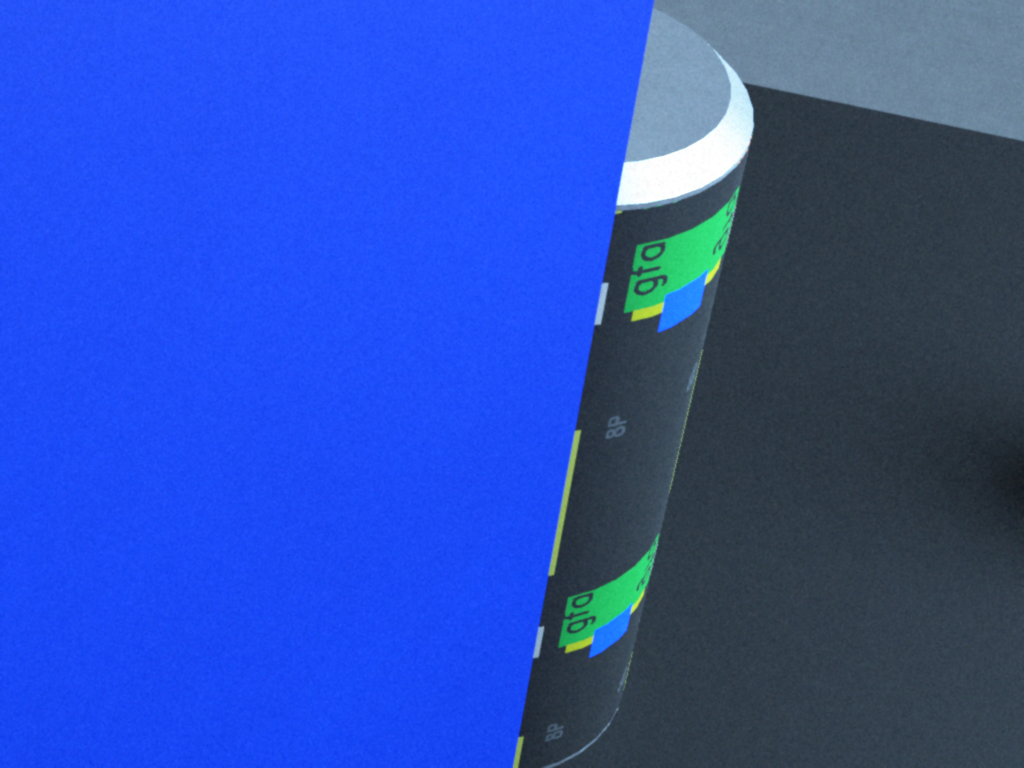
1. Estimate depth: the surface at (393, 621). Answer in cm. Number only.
25.4
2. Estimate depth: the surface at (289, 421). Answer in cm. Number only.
21.2
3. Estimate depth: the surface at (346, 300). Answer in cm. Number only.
20.8
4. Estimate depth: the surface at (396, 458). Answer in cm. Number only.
23.3
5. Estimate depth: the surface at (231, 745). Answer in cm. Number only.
23.9
